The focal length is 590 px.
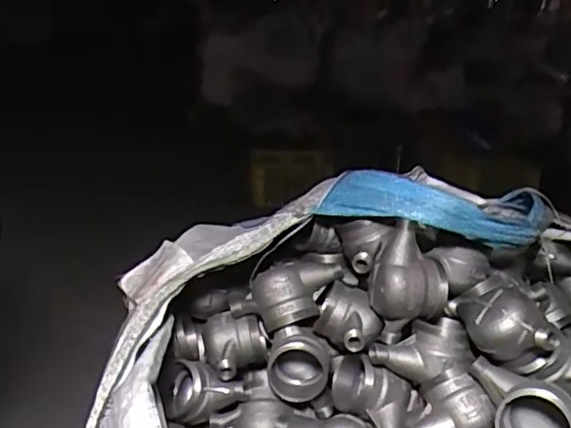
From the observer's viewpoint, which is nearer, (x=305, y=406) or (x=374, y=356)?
(x=374, y=356)

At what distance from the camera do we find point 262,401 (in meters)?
0.787

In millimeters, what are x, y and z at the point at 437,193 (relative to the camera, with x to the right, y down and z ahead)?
(185, -25, 720)

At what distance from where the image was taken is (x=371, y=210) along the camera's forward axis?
0.732 m

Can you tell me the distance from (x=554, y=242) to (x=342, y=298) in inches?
17.95

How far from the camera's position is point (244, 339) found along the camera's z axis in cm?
80.3

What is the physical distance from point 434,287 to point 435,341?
0.068 meters

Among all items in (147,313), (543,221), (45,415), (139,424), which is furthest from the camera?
(45,415)

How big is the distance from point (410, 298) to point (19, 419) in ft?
5.512

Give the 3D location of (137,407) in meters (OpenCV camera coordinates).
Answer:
(-0.140, 0.183, 0.561)

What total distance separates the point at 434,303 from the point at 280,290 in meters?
0.193

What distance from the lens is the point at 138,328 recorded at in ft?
2.188

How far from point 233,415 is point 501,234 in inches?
16.43

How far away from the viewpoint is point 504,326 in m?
0.657

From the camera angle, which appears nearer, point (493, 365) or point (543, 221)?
point (493, 365)

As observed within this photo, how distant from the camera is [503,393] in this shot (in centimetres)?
66.7

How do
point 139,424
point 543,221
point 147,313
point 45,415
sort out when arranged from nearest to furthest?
point 139,424, point 147,313, point 543,221, point 45,415

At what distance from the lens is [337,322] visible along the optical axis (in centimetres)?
75.5

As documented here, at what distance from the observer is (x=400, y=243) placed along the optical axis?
0.714m

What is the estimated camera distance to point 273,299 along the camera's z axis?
0.769m

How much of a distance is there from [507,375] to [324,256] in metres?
0.286

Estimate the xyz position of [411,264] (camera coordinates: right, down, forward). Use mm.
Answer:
(152, 60, 712)

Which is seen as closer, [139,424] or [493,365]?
[139,424]
